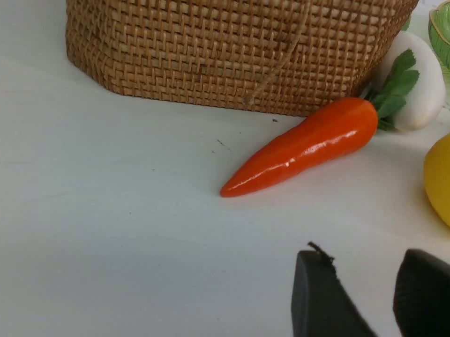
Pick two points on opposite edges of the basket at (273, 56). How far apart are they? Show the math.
Actual size ≈ 23.9 cm
Opposite edges: (68, 58), (381, 58)
Apparent size = 381 − 68 = 313 px
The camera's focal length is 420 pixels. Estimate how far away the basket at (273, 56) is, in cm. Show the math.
Distance = focal length × actual size / apparent size = 420 × 23.9 / 313 = 32.1 cm
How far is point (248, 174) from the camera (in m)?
0.266
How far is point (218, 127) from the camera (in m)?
0.312
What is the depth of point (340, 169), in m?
0.309
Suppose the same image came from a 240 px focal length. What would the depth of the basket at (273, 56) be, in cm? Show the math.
Distance = focal length × actual size / apparent size = 240 × 23.9 / 313 = 18.3 cm
